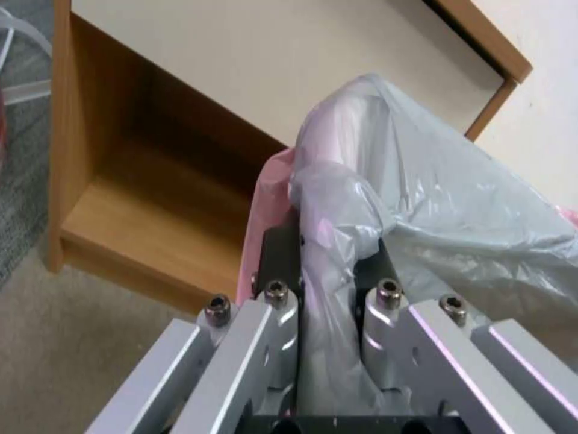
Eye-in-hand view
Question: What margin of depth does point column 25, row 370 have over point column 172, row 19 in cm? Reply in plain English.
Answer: Behind point column 172, row 19, at a greater camera distance, sits point column 25, row 370, by 8.3 cm.

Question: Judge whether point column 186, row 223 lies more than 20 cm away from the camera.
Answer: yes

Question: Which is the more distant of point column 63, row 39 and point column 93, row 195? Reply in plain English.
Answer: Measured from the camera, the farther of point column 63, row 39 and point column 93, row 195 is point column 93, row 195.

